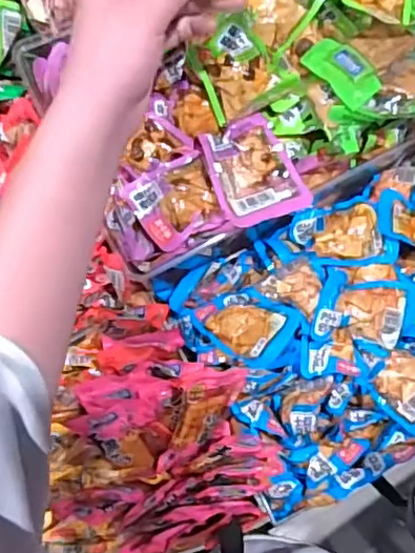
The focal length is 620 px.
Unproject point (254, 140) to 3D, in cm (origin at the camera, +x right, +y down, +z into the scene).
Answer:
(4.0, -11.6, 53.2)

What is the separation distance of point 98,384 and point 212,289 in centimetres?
13.7

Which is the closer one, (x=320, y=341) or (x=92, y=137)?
(x=92, y=137)

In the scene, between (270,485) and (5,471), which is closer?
(5,471)

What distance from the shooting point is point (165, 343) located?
1.975 feet

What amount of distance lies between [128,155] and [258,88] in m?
0.124

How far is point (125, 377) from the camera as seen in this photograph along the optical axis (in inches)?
22.27

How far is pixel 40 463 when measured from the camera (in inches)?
14.32

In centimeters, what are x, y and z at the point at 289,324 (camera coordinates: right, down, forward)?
(7.6, 4.5, 57.7)

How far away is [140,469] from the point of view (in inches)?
23.35

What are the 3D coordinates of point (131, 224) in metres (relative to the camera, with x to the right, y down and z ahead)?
(-0.064, -0.044, 0.534)

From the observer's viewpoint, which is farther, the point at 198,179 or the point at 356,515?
the point at 356,515

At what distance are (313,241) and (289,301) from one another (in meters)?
0.066

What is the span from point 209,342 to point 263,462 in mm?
123

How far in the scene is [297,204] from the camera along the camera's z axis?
522 millimetres

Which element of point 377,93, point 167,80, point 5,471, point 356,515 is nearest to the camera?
point 5,471

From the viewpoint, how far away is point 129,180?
1.818 feet

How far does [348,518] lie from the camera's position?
145.4 cm

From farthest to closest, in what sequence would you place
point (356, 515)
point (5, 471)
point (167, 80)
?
1. point (356, 515)
2. point (167, 80)
3. point (5, 471)

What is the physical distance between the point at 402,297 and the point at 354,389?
0.326ft

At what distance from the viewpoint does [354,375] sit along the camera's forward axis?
57.5cm

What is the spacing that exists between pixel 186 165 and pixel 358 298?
0.196 m

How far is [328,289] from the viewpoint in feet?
1.899
